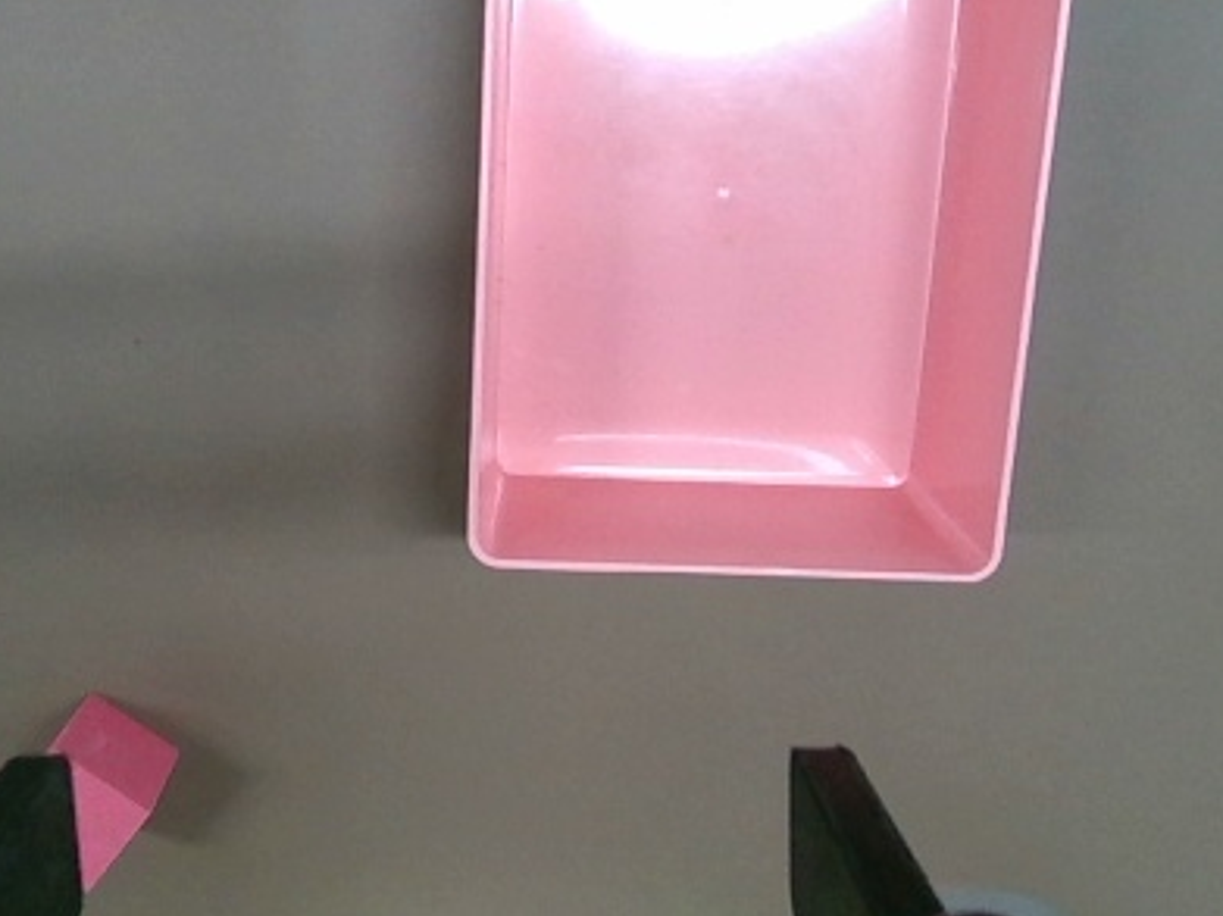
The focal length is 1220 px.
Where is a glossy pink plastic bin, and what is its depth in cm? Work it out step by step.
Location: (774, 42)
Edges: (483, 187), (1040, 213)
Size in pixels = √((1040 − 483)² + (213 − 187)²) = 558 px
Physical size ≈ 25.3 cm
Depth = focal length × physical size / size in pixels = 1220 × 25.3 / 558 = 55.3 cm
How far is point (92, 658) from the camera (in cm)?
66.1
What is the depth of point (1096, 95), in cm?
59.5
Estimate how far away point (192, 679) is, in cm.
66.4
